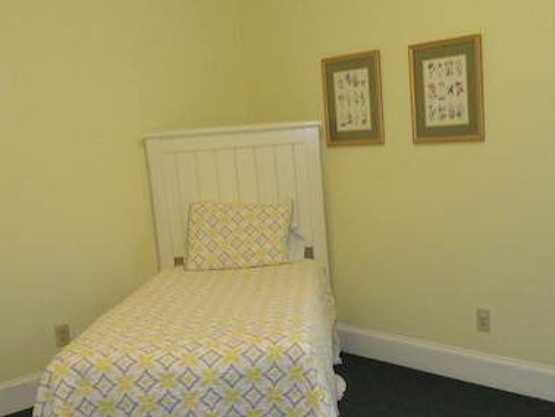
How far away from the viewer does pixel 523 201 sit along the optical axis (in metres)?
3.00

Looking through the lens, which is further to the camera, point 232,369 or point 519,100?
point 519,100

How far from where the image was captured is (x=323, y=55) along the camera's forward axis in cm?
387

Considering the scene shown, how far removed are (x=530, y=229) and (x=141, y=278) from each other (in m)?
2.25

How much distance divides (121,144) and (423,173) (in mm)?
1728

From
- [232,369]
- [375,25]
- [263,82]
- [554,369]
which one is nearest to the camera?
[232,369]

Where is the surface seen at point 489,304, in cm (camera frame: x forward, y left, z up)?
(321, -107, -49)

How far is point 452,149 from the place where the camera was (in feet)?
10.7

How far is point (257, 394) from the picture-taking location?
229 centimetres

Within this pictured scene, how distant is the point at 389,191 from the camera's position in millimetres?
3611

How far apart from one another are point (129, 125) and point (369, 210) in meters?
1.46

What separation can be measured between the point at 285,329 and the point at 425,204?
4.49 ft

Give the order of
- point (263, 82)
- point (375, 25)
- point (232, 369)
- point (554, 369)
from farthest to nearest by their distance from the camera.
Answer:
1. point (263, 82)
2. point (375, 25)
3. point (554, 369)
4. point (232, 369)

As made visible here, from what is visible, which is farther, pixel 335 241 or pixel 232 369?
pixel 335 241

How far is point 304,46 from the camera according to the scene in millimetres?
3965

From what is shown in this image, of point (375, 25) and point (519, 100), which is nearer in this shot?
point (519, 100)

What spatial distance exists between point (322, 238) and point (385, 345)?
0.72m

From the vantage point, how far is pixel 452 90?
321 centimetres

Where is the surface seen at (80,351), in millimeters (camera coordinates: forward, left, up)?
(2423, 702, -515)

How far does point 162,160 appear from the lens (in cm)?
386

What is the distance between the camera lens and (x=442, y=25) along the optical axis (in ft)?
10.6

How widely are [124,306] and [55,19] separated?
64.8 inches

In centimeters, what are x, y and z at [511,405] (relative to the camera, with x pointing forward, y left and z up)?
(297, -111, -94)
